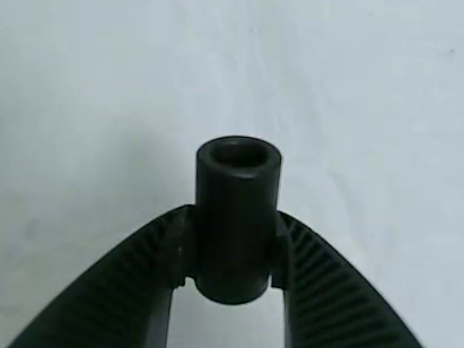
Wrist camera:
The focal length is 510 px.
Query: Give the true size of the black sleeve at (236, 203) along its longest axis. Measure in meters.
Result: It's about 0.044 m long.
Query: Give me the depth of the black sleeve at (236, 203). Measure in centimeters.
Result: 12.0 cm, roughly.
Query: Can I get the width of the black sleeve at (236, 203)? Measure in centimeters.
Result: 2.0 cm, roughly.
